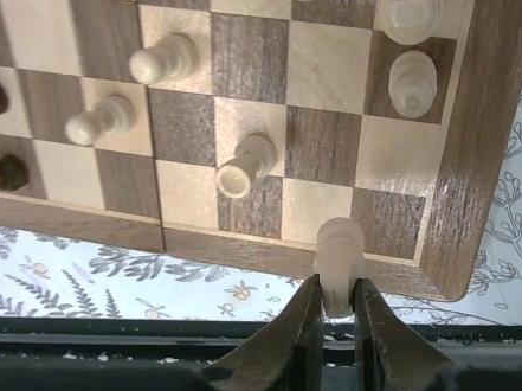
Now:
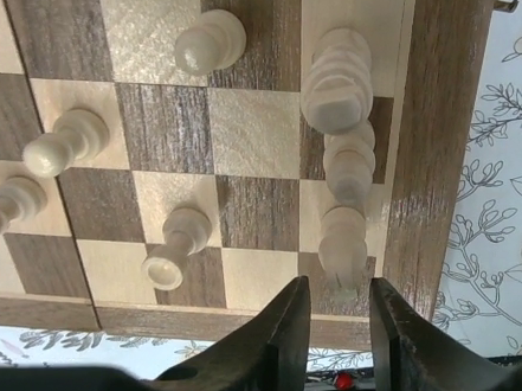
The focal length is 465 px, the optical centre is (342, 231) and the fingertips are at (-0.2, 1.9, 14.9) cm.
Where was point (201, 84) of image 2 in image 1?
[285, 16]
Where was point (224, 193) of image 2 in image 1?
[292, 124]
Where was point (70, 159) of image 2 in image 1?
[166, 72]
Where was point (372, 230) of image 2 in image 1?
[424, 171]
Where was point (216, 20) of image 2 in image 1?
out of view
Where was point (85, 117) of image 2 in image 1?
[181, 41]
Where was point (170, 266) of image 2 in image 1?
[241, 176]
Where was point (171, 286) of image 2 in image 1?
[239, 195]
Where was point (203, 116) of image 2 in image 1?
[282, 48]
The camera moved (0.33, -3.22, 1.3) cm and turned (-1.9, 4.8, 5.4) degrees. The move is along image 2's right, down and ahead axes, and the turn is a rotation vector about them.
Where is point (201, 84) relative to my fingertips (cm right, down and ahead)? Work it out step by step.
In image 1: (285, 16)
Lens distortion: small
Without the rotation = (285, 16) rotated by (1.9, -4.8, -5.4) degrees = (222, 2)
Disparity in y = 2 - 84 = -82 px
Pixels from centre = 2 - 231 = -229 px
Depth = (focal length · move down - pixels from centre · move ahead) / disparity = (465 · (-3.22) - (-229) · 1.3) / (-82) = (-1497.3 - (-297.7)) / (-82) = -1199.6 / (-82) = 14.6 cm
Right of the camera = (x - centre x) · depth / focal length = (201 - 342) · 14.6 / 465 = -4.4 cm
Down from the camera = (y - centre y) · depth / focal length = (84 - 231) · 14.6 / 465 = -4.6 cm
From the fingertips = (right, down, depth) - fingertips = (-4.4, -4.6, 14.6) - (-0.2, 1.9, 14.9) = (-4.2, -6.5, -0.3) cm
If I closed now, would that point be between the fingertips? no
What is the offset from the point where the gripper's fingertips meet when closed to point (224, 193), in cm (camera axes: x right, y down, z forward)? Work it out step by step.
In image 1: (292, 124)
Lens distortion: small
Without the rotation = (292, 124) rotated by (1.9, -4.8, -5.4) degrees = (241, 113)
Disparity in y = 113 - 193 = -80 px
Pixels from centre = 113 - 231 = -118 px
Depth = (focal length · move down - pixels from centre · move ahead) / disparity = (465 · (-3.22) - (-118) · 1.3) / (-80) = (-1497.3 - (-153.4)) / (-80) = -1343.9 / (-80) = 16.8 cm
Right of the camera = (x - centre x) · depth / focal length = (224 - 342) · 16.8 / 465 = -4.3 cm
Down from the camera = (y - centre y) · depth / focal length = (193 - 231) · 16.8 / 465 = -1.4 cm
From the fingertips = (right, down, depth) - fingertips = (-4.3, -1.4, 16.8) - (-0.2, 1.9, 14.9) = (-4.1, -3.3, 1.9) cm
If I closed now, would that point be between the fingertips? no
